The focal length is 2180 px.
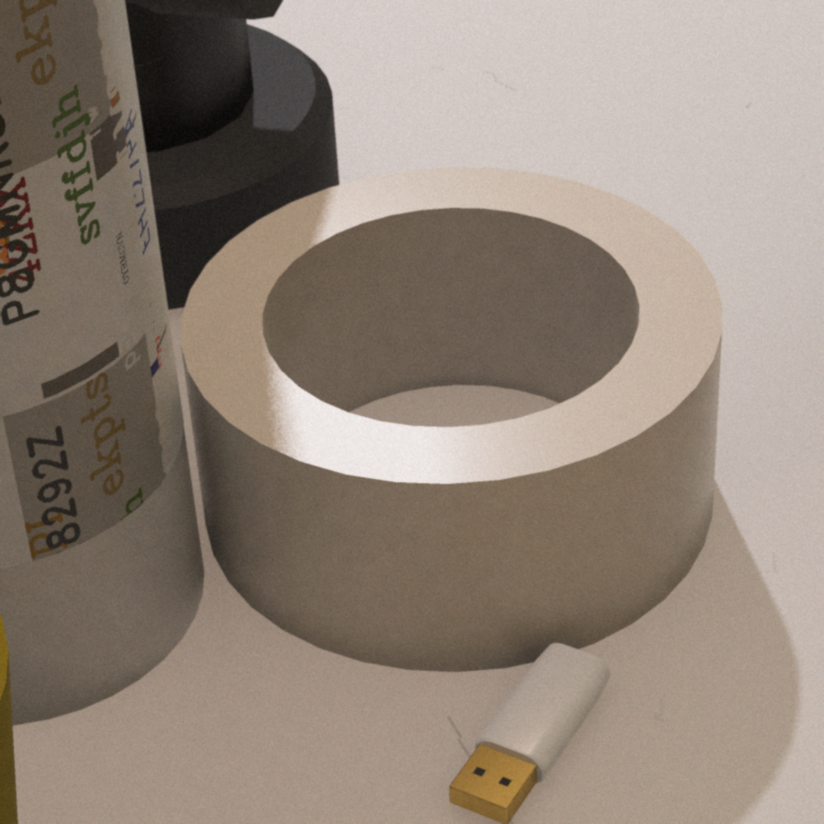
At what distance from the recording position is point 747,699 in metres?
0.416

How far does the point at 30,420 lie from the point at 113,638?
2.27 inches

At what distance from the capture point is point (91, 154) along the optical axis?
0.362m

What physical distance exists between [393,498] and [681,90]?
23.8cm

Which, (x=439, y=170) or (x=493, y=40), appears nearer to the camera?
(x=439, y=170)

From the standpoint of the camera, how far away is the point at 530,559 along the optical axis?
1.344 ft

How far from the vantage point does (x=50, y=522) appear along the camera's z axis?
15.47 inches

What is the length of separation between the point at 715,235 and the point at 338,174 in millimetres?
97

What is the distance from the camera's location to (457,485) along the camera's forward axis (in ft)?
1.300

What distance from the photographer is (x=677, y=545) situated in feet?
1.426

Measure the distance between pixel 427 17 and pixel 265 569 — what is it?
0.257 m

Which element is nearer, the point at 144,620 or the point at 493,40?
the point at 144,620

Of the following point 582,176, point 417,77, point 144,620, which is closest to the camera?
point 144,620

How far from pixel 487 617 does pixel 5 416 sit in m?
0.102

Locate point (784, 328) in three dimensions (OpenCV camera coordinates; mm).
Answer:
(87, -20, 510)

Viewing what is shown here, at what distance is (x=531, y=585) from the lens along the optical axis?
0.414 meters

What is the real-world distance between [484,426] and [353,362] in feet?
0.270

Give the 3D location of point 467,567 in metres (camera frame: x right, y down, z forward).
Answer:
(0.010, 0.029, 0.409)

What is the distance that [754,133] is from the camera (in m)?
0.579

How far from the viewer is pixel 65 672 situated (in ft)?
1.361

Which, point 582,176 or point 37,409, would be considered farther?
point 582,176

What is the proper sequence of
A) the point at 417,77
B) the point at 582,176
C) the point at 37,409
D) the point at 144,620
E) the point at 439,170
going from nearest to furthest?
the point at 37,409 → the point at 144,620 → the point at 439,170 → the point at 582,176 → the point at 417,77

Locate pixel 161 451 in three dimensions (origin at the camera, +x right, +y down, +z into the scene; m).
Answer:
(-0.047, 0.008, 0.410)
